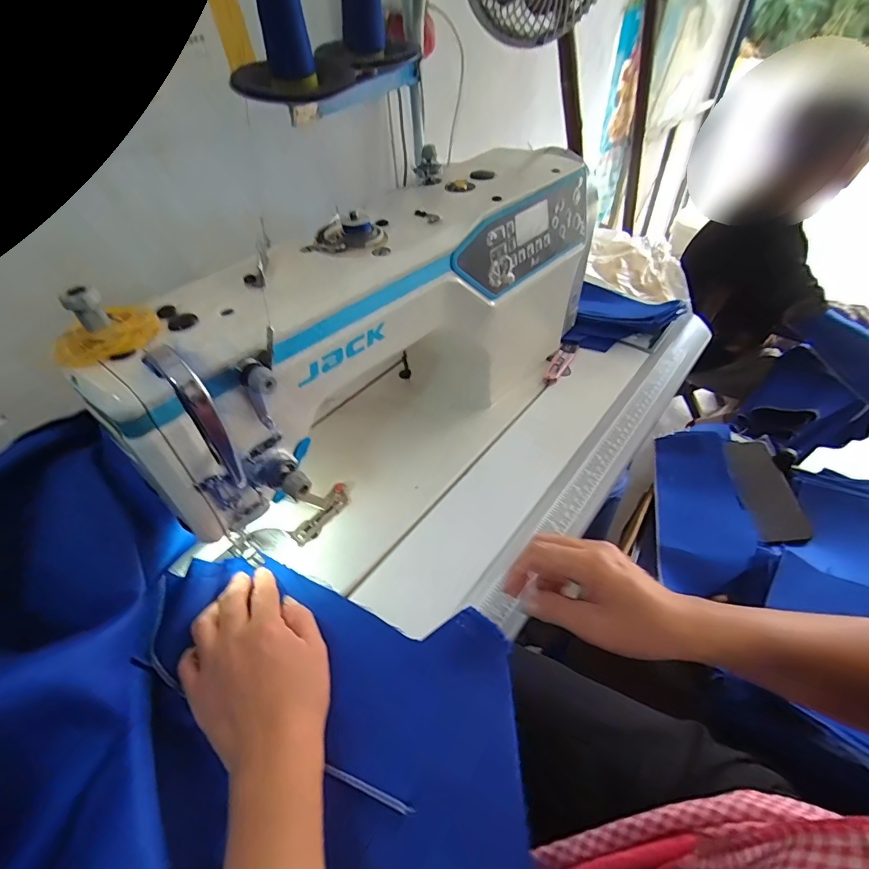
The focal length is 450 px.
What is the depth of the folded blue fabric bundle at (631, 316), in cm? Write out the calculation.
Edges: (581, 292), (684, 312)
Actual size ≈ 14.4 cm
Size in pixels = √((684 - 581)² + (312 - 292)²) = 105 px
Depth = focal length × actual size / size in pixels = 450 × 14.4 / 105 = 61.7 cm
